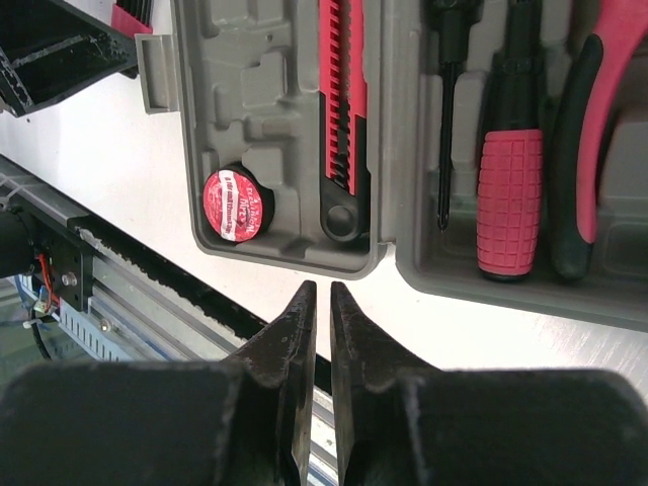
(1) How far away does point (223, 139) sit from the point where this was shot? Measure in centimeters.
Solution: Depth: 23.2 cm.
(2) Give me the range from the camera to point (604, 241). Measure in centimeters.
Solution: 14.3 cm, roughly.
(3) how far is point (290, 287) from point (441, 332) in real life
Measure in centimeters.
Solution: Roughly 9.2 cm in a straight line.
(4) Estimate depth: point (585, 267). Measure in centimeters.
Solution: About 14.1 cm.
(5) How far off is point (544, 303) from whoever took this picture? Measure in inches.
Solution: 5.7 in, roughly.
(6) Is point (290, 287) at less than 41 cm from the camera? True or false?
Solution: true
